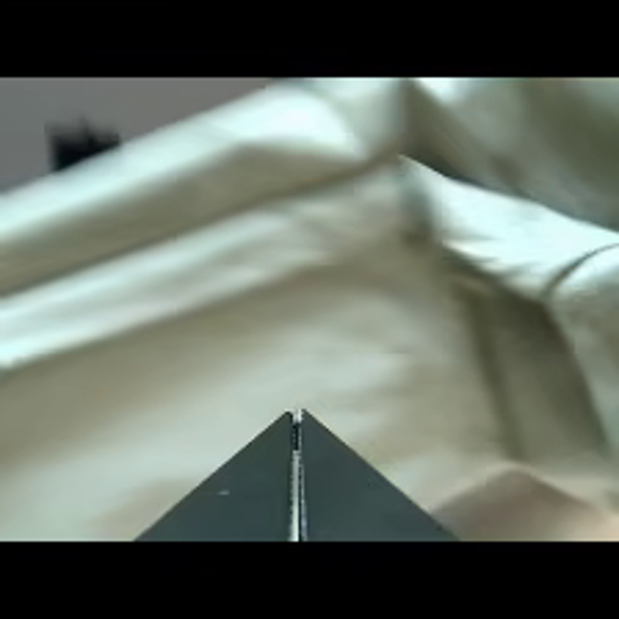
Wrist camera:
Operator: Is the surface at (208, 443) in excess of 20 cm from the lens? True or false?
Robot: true
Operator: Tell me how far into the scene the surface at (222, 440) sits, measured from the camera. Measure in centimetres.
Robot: 27.2 cm
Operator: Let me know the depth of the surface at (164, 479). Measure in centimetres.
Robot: 26.9 cm
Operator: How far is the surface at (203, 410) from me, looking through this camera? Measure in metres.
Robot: 0.269 m
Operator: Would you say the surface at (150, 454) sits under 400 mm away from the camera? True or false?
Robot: true
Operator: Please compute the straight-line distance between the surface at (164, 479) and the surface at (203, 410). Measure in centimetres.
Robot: 3.2 cm
